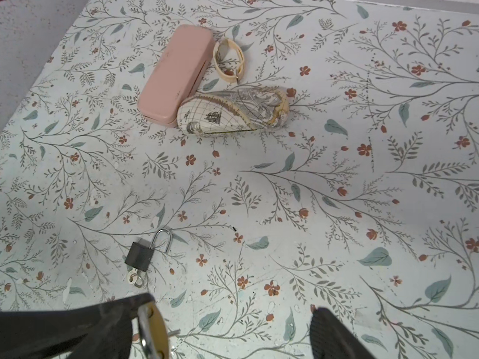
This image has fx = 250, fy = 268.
Question: If you slide a sheet of paper up over the printed photo from its bottom edge, which of the dark grey padlock or the patterned pouch gets hidden first?
Answer: The dark grey padlock

Question: Numbering them 1 and 2 from the right in this photo, which gets number 1, the patterned pouch or the dark grey padlock?
Answer: The patterned pouch

Question: The dark grey padlock gets reached by a sideways scan starting at the image centre if the scan goes which way, right or left?
Answer: Left

